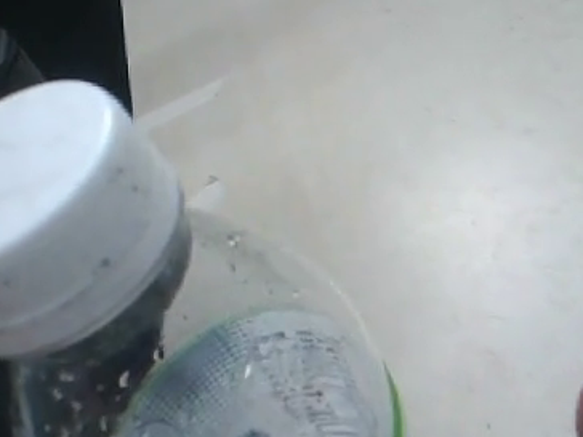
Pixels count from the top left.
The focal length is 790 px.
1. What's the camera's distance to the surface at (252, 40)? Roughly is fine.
24 inches
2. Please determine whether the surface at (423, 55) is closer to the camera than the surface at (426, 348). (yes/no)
No
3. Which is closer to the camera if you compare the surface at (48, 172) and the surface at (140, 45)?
The surface at (48, 172)
